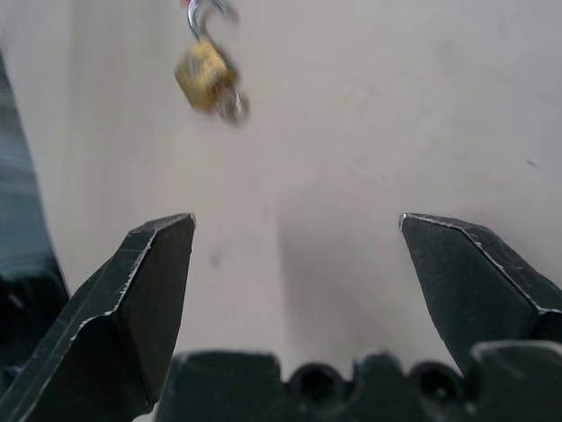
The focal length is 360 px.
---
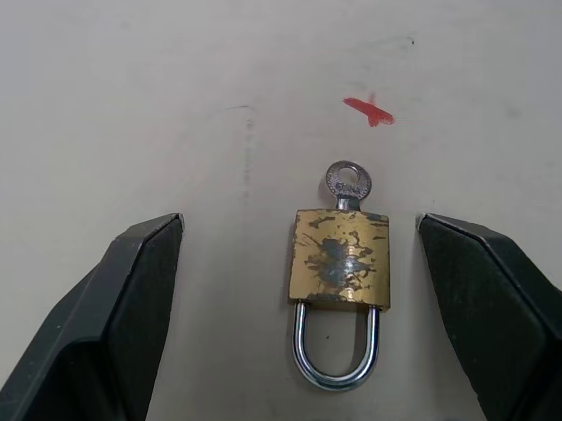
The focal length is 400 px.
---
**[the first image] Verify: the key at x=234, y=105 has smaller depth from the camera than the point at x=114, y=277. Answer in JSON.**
{"estimate": false}

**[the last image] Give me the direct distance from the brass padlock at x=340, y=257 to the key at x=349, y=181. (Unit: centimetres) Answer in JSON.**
{"estimate_cm": 2.5}

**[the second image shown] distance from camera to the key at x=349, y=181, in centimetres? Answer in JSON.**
{"estimate_cm": 10.7}

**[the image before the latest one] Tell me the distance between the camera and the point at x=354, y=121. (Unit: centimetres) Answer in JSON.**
{"estimate_cm": 11.7}

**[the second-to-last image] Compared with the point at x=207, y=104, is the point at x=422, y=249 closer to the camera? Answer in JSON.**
{"estimate": true}

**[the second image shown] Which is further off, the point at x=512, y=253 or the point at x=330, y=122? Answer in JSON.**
{"estimate": "point at x=330, y=122"}

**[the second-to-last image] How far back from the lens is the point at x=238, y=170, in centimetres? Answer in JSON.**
{"estimate_cm": 14.4}

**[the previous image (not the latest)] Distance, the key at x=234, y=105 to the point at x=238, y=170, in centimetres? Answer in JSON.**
{"estimate_cm": 2.8}

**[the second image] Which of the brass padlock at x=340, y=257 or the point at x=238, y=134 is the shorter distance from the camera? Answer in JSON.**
{"estimate": "brass padlock at x=340, y=257"}

